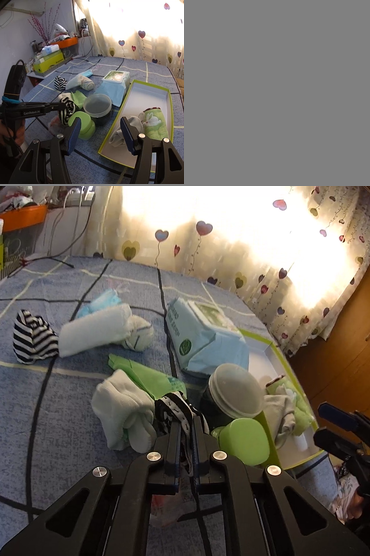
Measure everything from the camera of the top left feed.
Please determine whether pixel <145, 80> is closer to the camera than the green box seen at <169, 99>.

nope

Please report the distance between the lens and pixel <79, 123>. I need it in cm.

11.1 cm

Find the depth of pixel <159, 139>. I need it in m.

0.121 m

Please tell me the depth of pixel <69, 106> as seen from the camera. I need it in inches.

9.0 in

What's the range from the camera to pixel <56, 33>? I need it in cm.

70.7 cm

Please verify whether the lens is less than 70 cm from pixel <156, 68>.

yep

